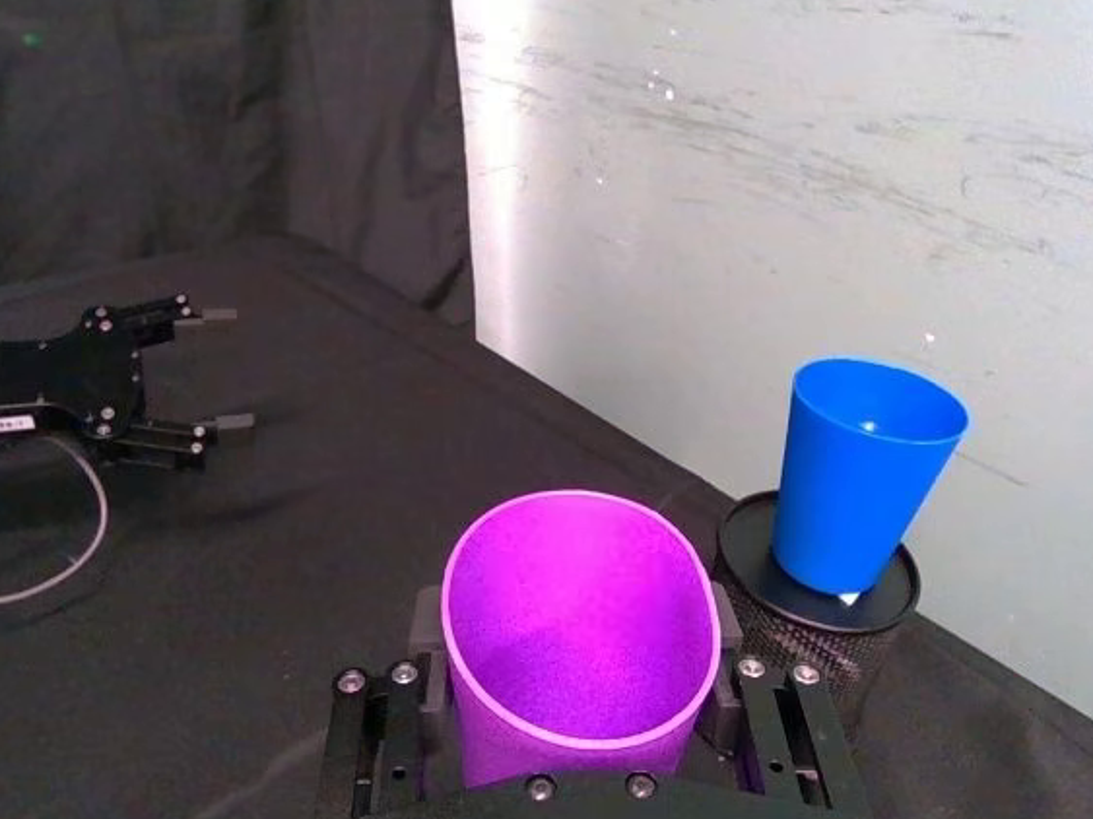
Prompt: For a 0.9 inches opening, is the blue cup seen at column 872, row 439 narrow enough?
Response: no

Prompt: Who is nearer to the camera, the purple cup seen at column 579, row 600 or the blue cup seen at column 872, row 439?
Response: That would be the purple cup.

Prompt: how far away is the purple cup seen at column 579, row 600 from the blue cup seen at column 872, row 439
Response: ~14.6 centimetres

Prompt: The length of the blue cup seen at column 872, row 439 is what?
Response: It comes to about 9.4 centimetres.

